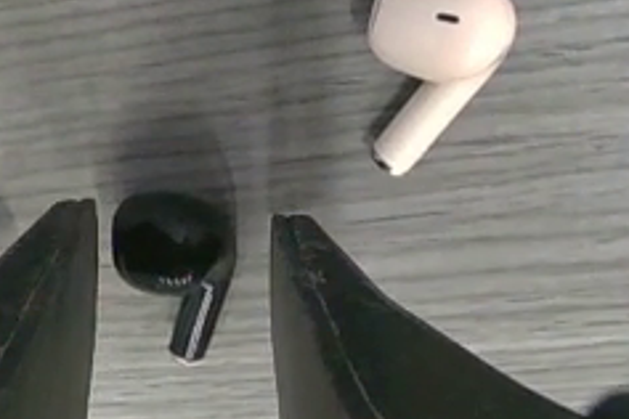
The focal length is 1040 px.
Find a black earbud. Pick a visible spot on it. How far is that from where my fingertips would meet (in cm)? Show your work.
Where the fingertips would meet: at (178, 243), depth ~ 14.9 cm
Black earbud: at (173, 239), depth ~ 14.9 cm
Ahead = object depth - fingertip depth = 14.9 - 14.9 = 0.0 cm
Right of the fingertips ~ -0.1 cm
Down from the fingertips ~ -0.1 cm
Distance = sqrt(ahead**2 + right**2 + down**2) = sqrt(0.0**2 + (-0.1)**2 + (-0.1)**2) = 0.1 cm
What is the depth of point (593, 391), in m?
0.16
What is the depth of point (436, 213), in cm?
15.2
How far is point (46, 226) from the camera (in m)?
0.14
